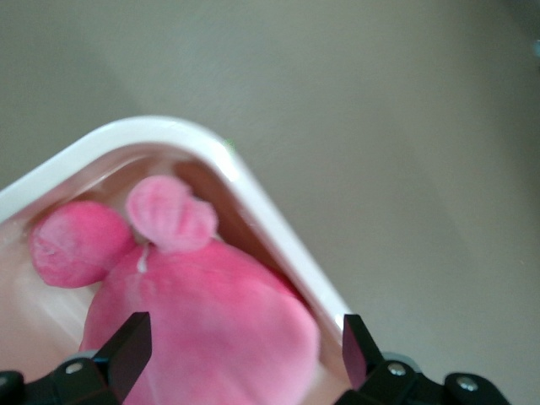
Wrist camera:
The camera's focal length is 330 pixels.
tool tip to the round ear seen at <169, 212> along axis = 59 mm
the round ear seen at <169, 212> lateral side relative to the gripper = left
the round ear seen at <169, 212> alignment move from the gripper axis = left 57 mm, up 48 mm
